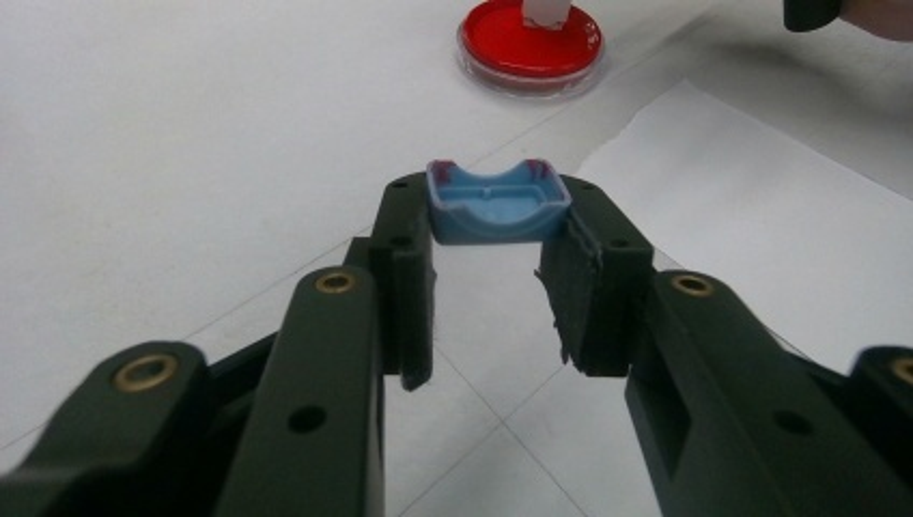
Operator: The blue cap length in cm? No need to be exact. Leave out the unit.
Robot: 3
Operator: What's the distance to the blue cap from the camera position in cm? No need to be exact. Leave out the unit.
Robot: 11
